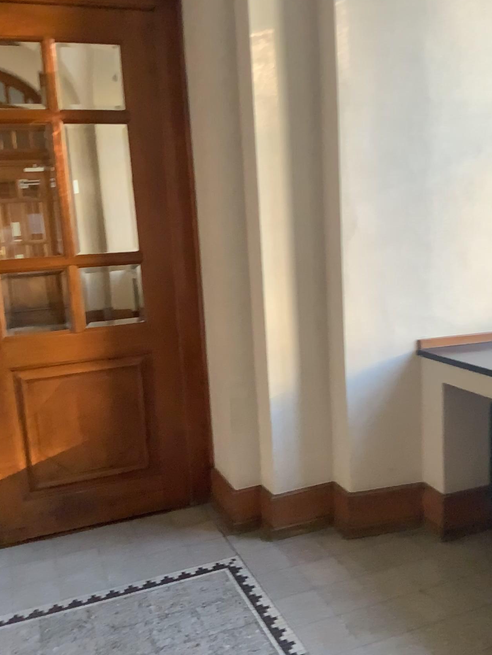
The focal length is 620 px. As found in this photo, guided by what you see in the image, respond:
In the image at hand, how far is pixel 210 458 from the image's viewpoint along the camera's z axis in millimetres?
3480

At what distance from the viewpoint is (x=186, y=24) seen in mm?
2997

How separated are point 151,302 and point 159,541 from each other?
122 centimetres

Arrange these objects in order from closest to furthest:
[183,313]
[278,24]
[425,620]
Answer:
[425,620] < [278,24] < [183,313]

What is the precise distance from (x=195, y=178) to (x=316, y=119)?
2.13 feet

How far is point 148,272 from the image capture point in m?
3.31

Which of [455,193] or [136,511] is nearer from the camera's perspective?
[455,193]

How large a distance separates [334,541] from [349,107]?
2.04m

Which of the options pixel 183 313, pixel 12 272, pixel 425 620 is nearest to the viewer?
pixel 425 620

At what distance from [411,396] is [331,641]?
1.23 meters

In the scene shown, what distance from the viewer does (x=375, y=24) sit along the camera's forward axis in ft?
9.09

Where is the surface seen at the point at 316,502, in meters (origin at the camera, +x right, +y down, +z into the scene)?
(0.36, 0.89, 3.16)

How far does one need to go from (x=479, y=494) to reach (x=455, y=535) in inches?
9.2

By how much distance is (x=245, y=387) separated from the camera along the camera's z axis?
3.16 metres

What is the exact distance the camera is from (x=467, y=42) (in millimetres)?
2876

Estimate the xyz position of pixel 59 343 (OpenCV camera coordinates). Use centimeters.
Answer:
(-95, 8, 319)

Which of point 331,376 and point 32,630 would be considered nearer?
point 32,630

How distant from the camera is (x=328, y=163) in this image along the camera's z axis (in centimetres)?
285

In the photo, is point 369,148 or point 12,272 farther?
point 12,272

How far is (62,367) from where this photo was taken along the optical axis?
321cm

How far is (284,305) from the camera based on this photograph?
302 cm

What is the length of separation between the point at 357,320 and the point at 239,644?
1484mm

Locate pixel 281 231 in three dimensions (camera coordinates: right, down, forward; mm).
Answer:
(167, -458, 2966)
